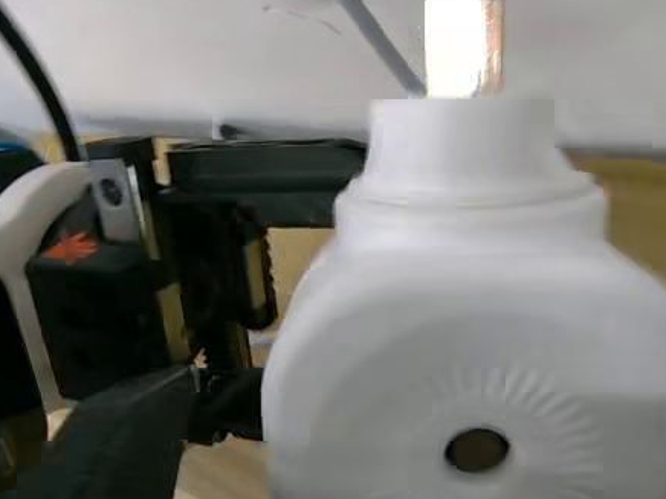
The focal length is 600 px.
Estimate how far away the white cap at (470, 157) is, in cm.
6.9
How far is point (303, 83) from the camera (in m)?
0.349
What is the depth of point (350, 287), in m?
0.071
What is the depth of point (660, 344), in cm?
7.0
